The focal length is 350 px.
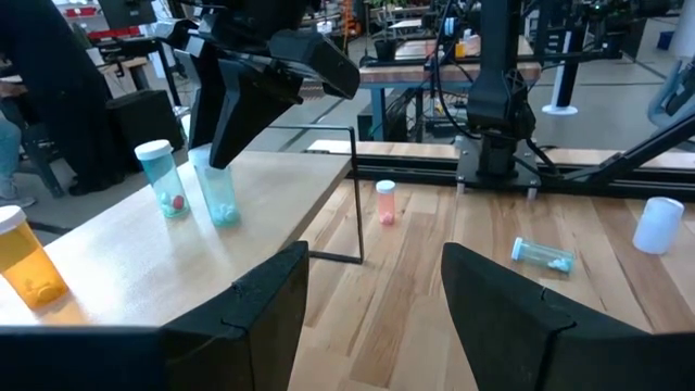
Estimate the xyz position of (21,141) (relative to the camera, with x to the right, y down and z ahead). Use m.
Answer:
(-2.291, -0.394, 2.428)

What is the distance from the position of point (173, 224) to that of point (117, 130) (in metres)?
2.81

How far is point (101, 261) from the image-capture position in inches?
9.99

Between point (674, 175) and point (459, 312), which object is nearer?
point (459, 312)

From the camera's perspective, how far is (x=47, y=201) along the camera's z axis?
2446 mm

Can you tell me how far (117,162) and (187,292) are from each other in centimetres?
282.6

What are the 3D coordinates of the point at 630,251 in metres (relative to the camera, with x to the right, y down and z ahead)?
(0.333, 0.063, 0.412)

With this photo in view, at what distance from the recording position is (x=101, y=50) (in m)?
3.27

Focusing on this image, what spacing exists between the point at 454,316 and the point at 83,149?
285.0cm

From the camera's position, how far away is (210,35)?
249 millimetres

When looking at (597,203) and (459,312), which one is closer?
(459,312)

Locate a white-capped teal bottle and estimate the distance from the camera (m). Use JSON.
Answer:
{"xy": [161, 178], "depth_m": 0.286}

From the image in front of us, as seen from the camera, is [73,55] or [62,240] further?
[73,55]

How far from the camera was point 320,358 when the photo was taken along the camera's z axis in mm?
331

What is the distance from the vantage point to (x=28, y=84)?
2036 millimetres

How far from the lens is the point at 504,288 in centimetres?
7.5

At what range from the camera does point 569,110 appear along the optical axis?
299.5 cm

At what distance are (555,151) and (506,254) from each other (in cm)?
33.1
